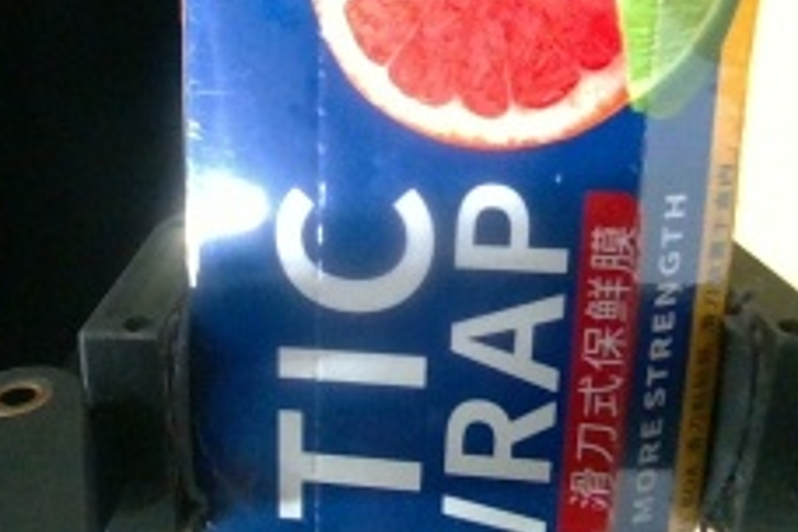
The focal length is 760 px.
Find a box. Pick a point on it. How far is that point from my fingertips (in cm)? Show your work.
Where the fingertips would meet: at (412, 271), depth ~ 11.2 cm
Box: at (470, 5), depth ~ 7.0 cm
Ahead = object depth - fingertip depth = 7.0 - 11.2 = -4.2 cm
Right of the fingertips ~ 0.2 cm
Down from the fingertips ~ -2.7 cm
Distance = sqrt(ahead**2 + right**2 + down**2) = sqrt((-4.2)**2 + 0.2**2 + (-2.7)**2) = 5.0 cm
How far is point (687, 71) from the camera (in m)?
0.07
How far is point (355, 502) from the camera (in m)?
0.08
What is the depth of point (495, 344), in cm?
7.5
